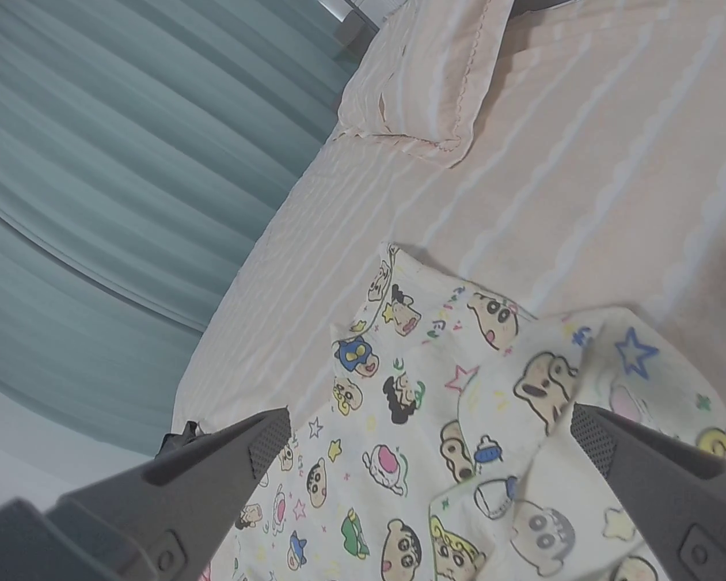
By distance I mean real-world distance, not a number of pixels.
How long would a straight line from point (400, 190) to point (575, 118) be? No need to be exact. 10 inches
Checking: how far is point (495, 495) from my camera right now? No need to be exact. 6 inches
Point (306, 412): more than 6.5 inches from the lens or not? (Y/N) Y
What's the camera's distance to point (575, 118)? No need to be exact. 9 inches
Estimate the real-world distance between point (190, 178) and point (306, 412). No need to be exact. 54 inches
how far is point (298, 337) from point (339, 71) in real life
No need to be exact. 55 inches
